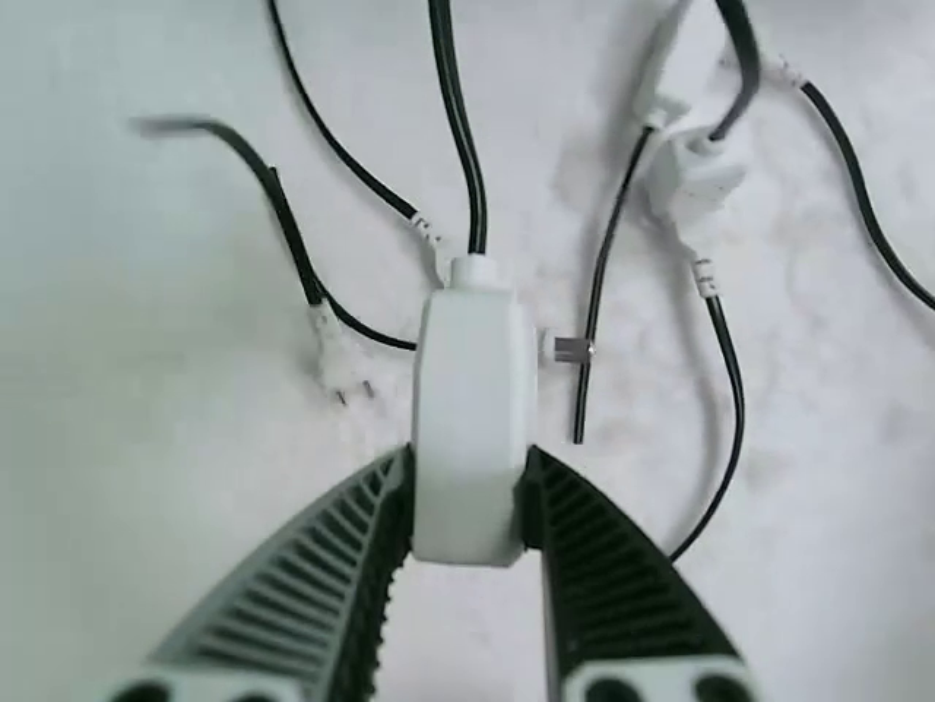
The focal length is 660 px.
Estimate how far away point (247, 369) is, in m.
0.285
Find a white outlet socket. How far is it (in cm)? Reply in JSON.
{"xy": [468, 419], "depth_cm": 12.1}
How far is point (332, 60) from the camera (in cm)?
27.0
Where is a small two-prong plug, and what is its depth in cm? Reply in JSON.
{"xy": [341, 366], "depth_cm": 28.0}
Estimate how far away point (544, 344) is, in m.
0.272
